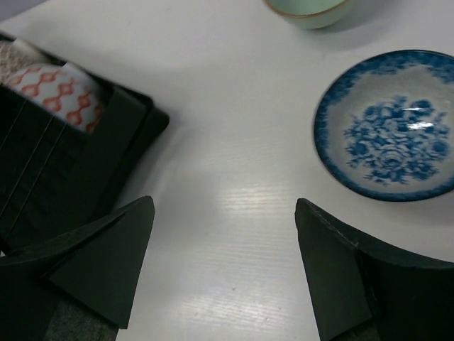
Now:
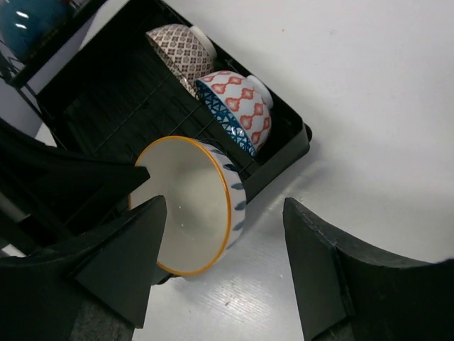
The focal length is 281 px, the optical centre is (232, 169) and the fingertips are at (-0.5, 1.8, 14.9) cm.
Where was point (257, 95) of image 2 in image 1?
[78, 86]
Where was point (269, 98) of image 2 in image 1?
[94, 83]
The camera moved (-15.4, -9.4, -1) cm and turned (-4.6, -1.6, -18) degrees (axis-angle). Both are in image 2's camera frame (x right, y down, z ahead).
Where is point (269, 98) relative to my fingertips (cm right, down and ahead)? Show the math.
Match in image 1: (94, 83)
Lens distortion: small
With the camera's turn undone = (94, 83) rotated by (4.6, 1.6, 18) degrees = (136, 21)
Parallax in x = 136 - 269 = -133 px
Pixels from centre = 136 - 232 = -96 px
Depth = (focal length * move right - pixels from centre * move ahead) / parallax = (281 * (-15.4) - (-96) * (-1)) / (-133) = (-4327.4 - 96) / (-133) = -4423.4 / (-133) = 33.3 cm
Right of the camera = (x - centre x) * depth / focal length = (269 - 232) * 33.3 / 281 = 4.4 cm
Down from the camera = (y - centre y) * depth / focal length = (98 - 169) * 33.3 / 281 = -8.4 cm
Offset = (right, down, depth) - fingertips = (4.4, -8.4, 33.3) - (-0.5, 1.8, 14.9) = (4.9, -10.2, 18.4) cm
Would the fingertips close on that exact spot? no
